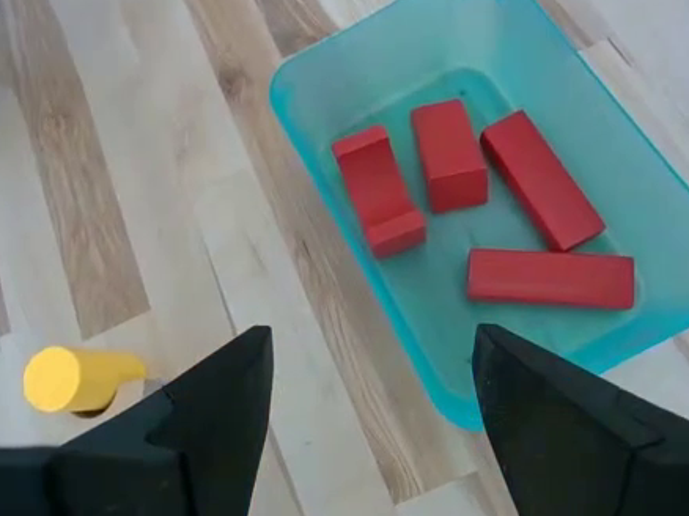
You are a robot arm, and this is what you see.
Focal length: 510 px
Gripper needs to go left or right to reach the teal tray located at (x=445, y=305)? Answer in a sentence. In the photo, the teal tray located at (x=445, y=305) is found to the right of the gripper.
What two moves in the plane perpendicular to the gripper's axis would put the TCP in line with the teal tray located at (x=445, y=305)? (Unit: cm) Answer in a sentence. Aligning the claw with the teal tray located at (x=445, y=305) in the end effector's frame takes 5.0cm right and 5.9cm down.
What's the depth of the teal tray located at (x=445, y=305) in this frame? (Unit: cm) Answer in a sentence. Measured from the camera, the teal tray located at (x=445, y=305) is 26.4cm away.
